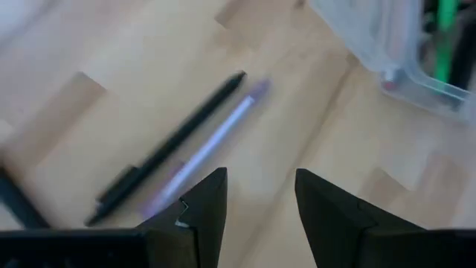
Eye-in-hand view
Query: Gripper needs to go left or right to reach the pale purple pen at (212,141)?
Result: left
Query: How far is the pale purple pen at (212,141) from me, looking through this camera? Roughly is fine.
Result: roughly 18 centimetres
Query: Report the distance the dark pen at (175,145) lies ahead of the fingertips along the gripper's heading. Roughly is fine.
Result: roughly 6 centimetres
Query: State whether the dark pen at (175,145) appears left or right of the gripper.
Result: left
